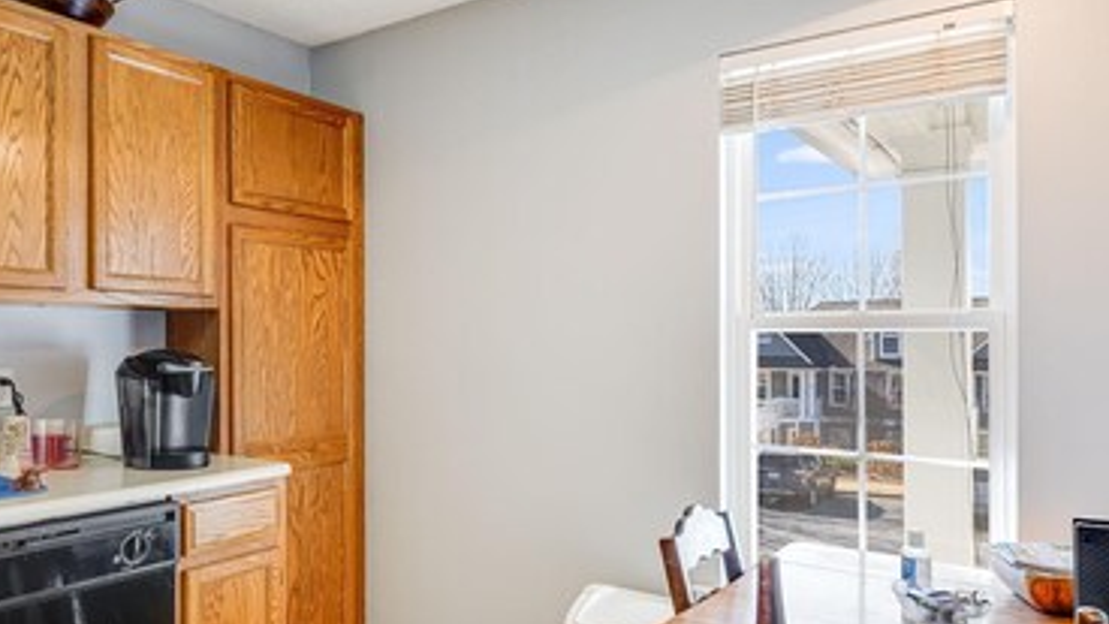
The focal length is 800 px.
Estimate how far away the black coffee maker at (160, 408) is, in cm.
241.0
